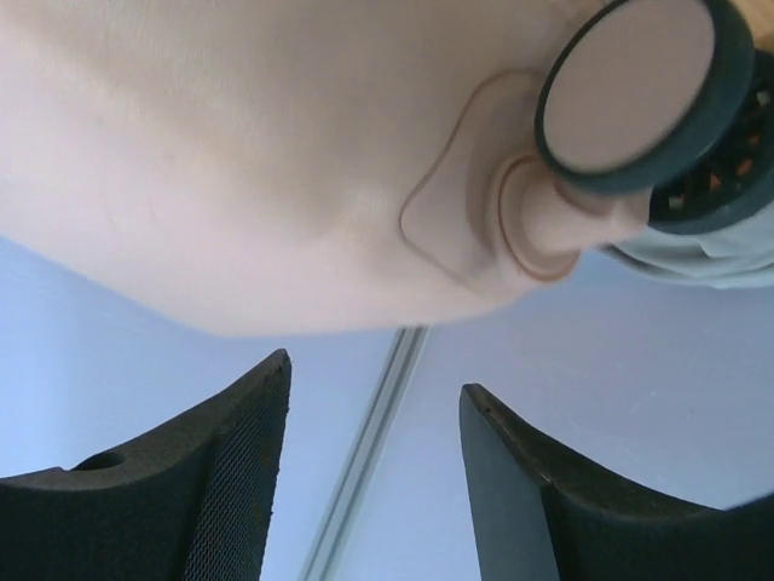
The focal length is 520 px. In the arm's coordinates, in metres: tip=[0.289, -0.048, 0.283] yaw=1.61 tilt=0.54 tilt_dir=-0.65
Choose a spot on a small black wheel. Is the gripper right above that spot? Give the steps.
Small black wheel: at (746, 170)
Where the gripper would land: (439, 201)
Error right in the picture ≈ 0.076 m
Error up in the picture ≈ 0.023 m
Picture right, in the arm's axes = (cos(yaw), sin(yaw)) = (cos(1.61), sin(1.61)) = (-0.039, 0.999)
Picture up, in the arm's axes = (-sin(yaw), cos(yaw)) = (-0.999, -0.039)
Move = error right × picture right + error up × picture up = 0.076 × (-0.039, 0.999) + 0.023 × (-0.999, -0.039) = (-0.026, 0.075) m
Goal = tip + move = (0.289, -0.048) + (-0.026, 0.075) = (0.263, 0.027) m
Length of the move = √((-0.026)² + 0.075²) = 0.079 m
Lined up (within 0.02 m)? 0.079 ≥ 0.02, so no
